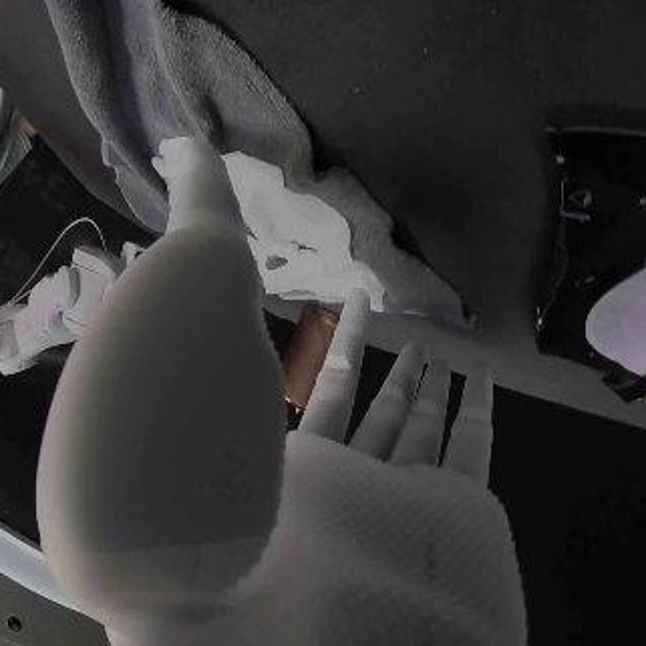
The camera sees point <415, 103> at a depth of 7.1 centimetres.
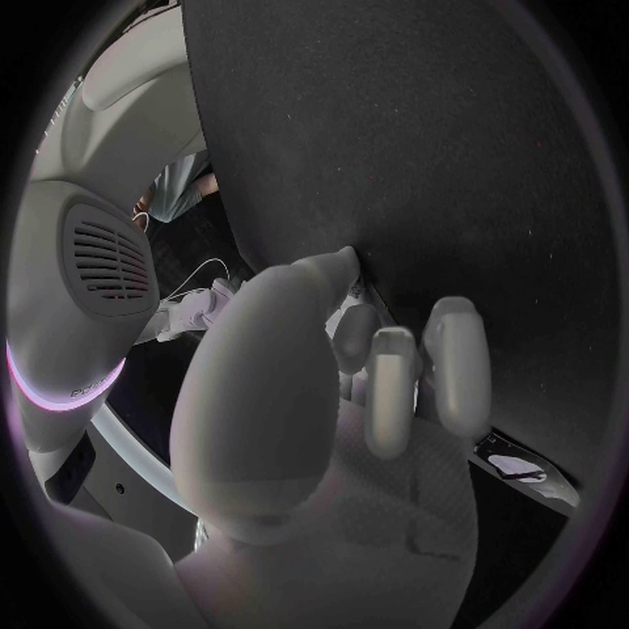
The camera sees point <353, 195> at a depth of 9.0 centimetres.
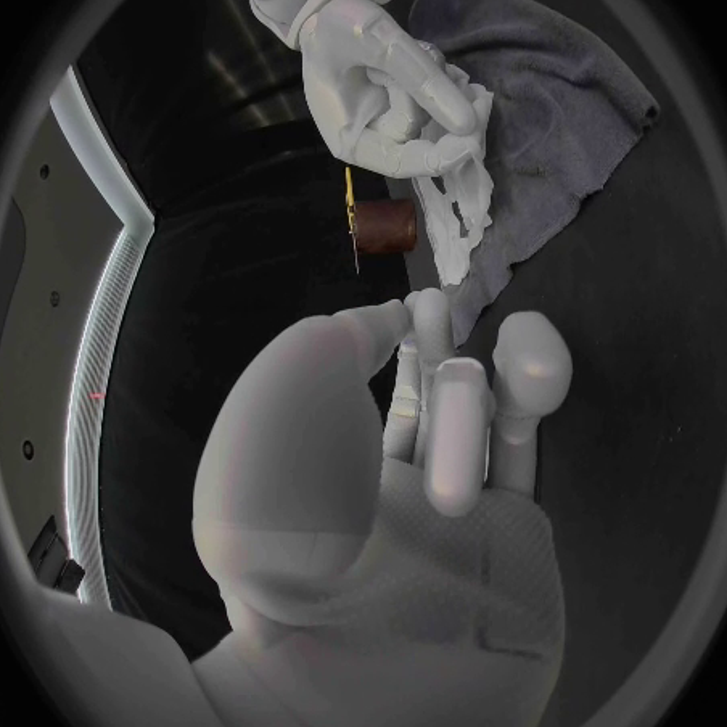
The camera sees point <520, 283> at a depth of 13.3 centimetres.
